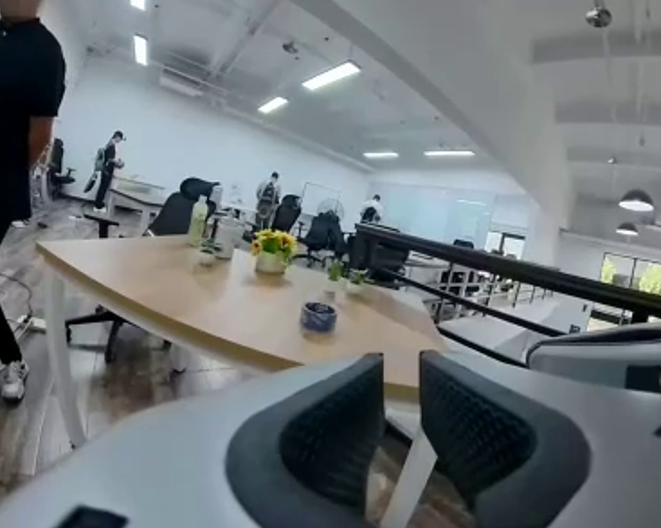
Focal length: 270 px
### The point at column 634, row 384 or the point at column 307, row 240: which one is farther away from the camera?
point at column 307, row 240

### Please report the distance between the lens and the point at column 422, row 38. [m]
1.46

### Estimate the camera's range to the point at column 263, row 8. [m]
2.77

### How far does the point at column 436, row 67 lie from the point of view of this shot in m?
1.61

